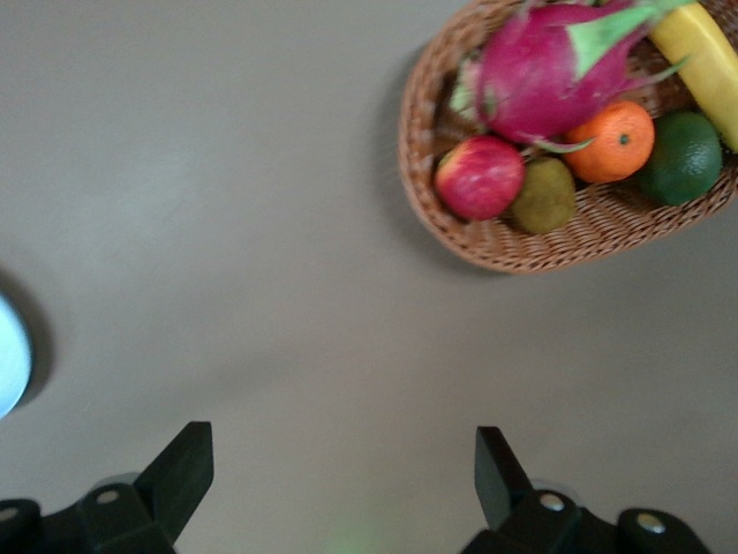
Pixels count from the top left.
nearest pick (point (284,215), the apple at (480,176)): apple at (480,176)
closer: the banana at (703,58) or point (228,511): banana at (703,58)
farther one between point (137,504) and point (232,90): point (232,90)
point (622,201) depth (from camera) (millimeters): 446
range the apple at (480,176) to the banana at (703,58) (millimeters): 217
